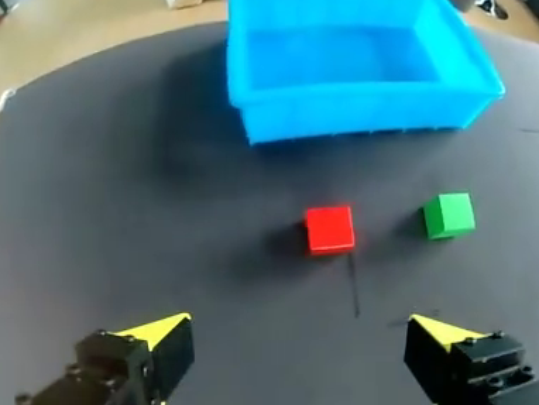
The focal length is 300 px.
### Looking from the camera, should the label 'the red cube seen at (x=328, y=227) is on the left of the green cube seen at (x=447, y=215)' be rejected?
No.

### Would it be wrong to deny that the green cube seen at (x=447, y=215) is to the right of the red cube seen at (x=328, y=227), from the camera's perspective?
Yes.

